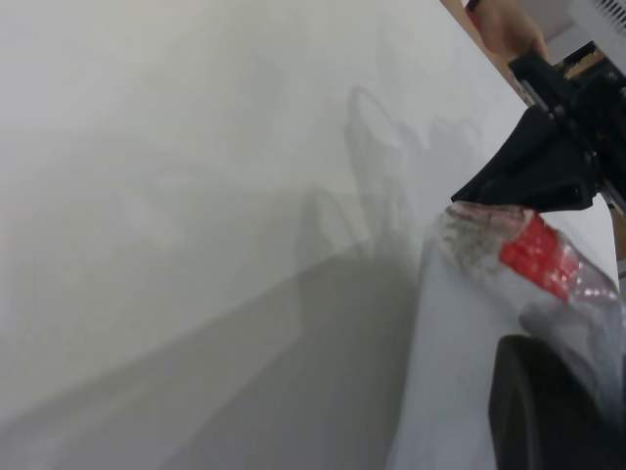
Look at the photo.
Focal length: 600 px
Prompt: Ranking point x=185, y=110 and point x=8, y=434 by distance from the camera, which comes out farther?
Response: point x=185, y=110

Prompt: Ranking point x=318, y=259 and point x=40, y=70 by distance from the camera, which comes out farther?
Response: point x=318, y=259

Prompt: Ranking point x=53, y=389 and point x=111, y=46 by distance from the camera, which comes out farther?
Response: point x=111, y=46

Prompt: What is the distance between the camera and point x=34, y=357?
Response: 19.1 centimetres

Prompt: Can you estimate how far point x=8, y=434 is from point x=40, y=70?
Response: 13.9 centimetres

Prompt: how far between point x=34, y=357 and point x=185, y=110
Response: 13.3 centimetres

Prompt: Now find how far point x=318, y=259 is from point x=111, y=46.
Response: 13.5 centimetres

